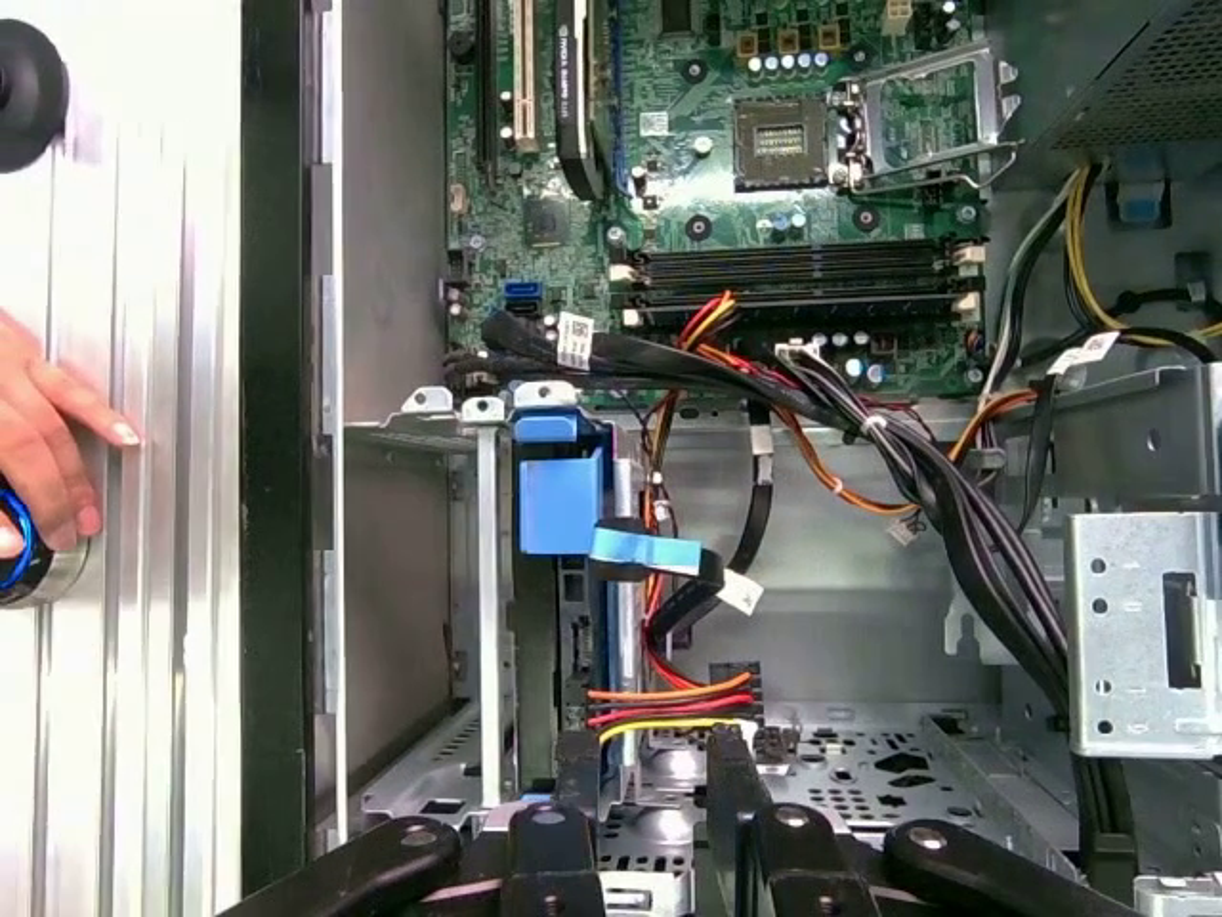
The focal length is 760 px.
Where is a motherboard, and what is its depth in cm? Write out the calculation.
Pixel: (659, 153)
Edges: (450, 196), (981, 199)
Apparent span = √((981 − 450)² + (199 − 196)²) = 531 px
True span ≈ 24.0 cm
Depth = focal length × true span / apparent span = 760 × 24.0 / 531 = 34.4 cm
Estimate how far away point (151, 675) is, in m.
0.40
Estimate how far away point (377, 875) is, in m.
0.09
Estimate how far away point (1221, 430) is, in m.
0.19
